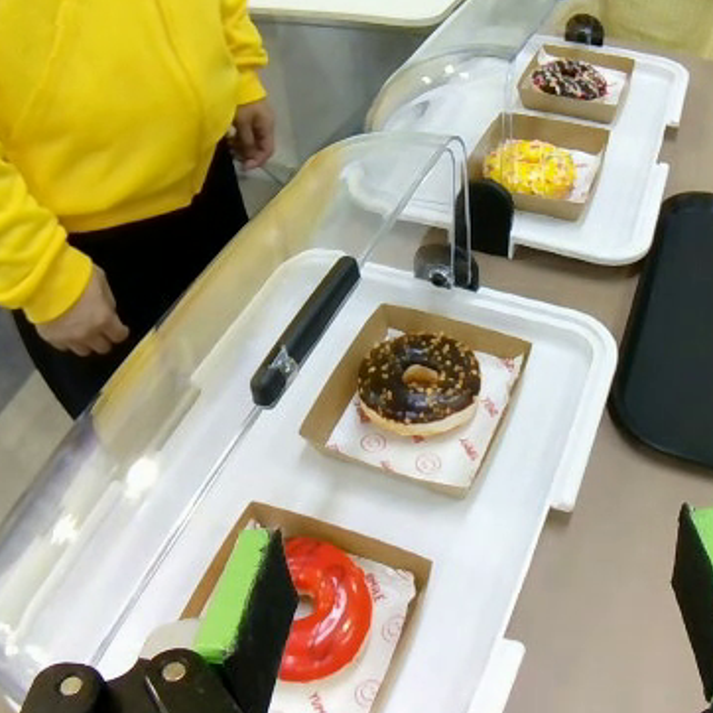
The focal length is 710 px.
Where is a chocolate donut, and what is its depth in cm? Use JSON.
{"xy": [420, 377], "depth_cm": 53.1}
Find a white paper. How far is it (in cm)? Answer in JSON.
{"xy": [448, 457], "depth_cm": 50.7}
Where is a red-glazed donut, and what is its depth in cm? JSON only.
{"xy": [324, 639], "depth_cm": 38.4}
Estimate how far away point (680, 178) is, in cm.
75.9
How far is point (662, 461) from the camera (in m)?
0.502
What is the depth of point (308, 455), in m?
0.514
